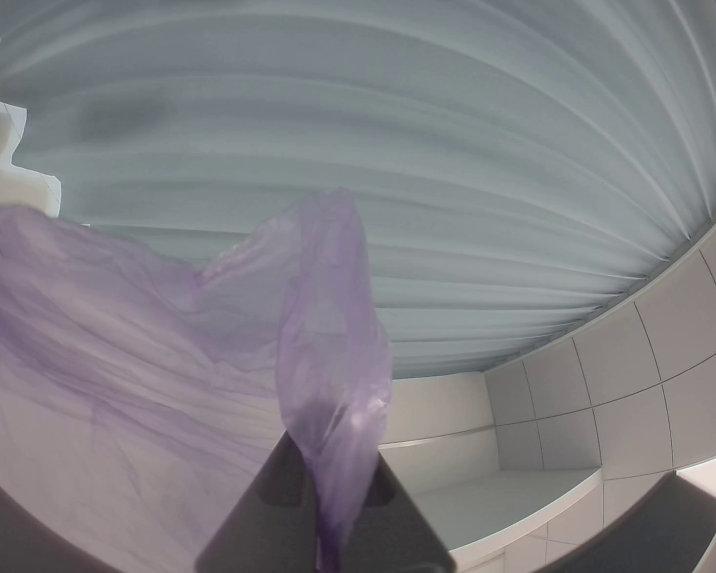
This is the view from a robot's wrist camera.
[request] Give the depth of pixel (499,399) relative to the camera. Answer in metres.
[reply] It's about 2.35 m away.
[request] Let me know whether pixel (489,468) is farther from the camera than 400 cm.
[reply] no
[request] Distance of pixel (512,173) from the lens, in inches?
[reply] Approximately 20 in.
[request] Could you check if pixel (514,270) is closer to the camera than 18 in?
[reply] no
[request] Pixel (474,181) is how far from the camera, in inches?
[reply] 20 in, roughly.
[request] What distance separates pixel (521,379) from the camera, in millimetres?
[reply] The camera is 2130 mm from pixel (521,379).
